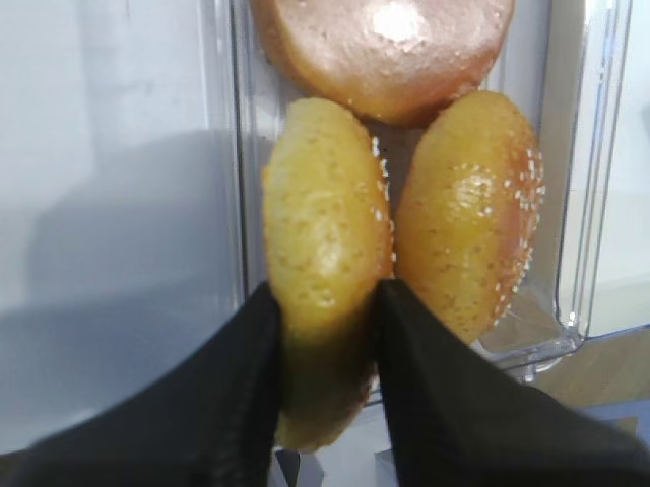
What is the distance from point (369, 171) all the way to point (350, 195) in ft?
0.039

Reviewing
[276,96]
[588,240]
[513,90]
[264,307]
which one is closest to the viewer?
[264,307]

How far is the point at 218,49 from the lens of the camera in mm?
166

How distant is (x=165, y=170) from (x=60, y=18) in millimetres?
53

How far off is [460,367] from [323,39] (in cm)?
11.3

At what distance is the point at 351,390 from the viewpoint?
0.379ft

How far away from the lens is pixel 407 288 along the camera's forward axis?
0.112 metres

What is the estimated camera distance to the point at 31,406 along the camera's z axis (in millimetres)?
170

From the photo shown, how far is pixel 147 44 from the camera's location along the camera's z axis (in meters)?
0.158

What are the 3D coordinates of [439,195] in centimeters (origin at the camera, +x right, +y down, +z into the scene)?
(3.1, -0.7, 13.8)

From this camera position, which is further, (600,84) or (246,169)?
(600,84)

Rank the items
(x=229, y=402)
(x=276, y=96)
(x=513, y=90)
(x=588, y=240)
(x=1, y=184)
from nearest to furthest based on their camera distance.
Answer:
(x=229, y=402)
(x=1, y=184)
(x=276, y=96)
(x=513, y=90)
(x=588, y=240)

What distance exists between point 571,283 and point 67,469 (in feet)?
0.811

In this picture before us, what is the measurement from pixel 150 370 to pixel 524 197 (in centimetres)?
14.2

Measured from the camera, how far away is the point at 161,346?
0.182 metres

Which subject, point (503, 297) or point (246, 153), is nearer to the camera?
point (503, 297)

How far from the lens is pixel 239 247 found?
7.25 inches

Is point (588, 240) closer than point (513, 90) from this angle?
No

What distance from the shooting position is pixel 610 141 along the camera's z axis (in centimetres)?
24.0

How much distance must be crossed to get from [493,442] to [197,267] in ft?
0.465

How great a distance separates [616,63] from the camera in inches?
9.06

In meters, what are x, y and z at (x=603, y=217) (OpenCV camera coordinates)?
(0.138, -0.001, 0.250)

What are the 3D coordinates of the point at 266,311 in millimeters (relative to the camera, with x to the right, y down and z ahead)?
(-12, 18, 99)
